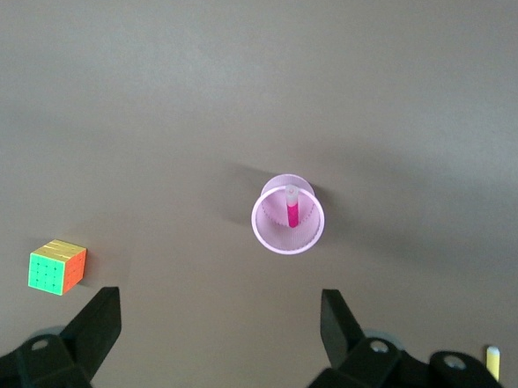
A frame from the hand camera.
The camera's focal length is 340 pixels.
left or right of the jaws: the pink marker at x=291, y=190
right
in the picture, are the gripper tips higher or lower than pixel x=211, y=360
higher
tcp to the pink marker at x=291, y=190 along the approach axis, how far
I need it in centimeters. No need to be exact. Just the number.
25
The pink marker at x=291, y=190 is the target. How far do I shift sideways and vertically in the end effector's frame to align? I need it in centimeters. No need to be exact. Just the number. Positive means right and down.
7, -3
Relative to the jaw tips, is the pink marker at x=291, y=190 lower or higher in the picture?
higher
